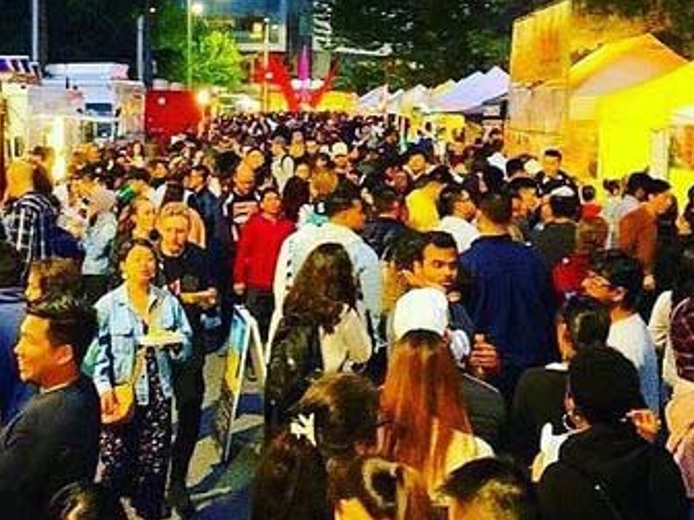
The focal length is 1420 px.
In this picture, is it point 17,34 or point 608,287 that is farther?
point 17,34

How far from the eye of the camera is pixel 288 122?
2651 inches

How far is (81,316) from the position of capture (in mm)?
5010

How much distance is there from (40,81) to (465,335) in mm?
19154

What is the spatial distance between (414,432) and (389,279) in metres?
3.74

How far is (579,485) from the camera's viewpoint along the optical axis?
13.8ft

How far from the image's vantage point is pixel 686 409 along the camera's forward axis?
5.98m

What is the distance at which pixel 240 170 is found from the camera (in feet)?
48.4

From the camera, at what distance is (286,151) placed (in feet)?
82.6

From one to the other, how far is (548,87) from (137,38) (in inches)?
1374

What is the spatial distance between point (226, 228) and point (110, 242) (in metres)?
2.56

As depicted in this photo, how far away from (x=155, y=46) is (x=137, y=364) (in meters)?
60.4

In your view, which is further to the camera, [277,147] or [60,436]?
[277,147]

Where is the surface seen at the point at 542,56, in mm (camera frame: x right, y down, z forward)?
(3187, -3342, 23563)

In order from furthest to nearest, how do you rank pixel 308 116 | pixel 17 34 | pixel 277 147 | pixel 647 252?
pixel 308 116 → pixel 17 34 → pixel 277 147 → pixel 647 252

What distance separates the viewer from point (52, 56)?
5429 cm

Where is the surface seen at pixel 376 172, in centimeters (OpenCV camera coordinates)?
(31, -93, 1504)

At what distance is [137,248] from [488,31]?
34921mm

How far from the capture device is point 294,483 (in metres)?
3.98

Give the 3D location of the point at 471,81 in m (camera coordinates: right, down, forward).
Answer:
(2.83, -4.07, 32.54)

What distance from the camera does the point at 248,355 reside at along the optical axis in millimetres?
9328

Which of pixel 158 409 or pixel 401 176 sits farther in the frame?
pixel 401 176

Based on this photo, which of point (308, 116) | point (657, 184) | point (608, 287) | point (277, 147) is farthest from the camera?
point (308, 116)
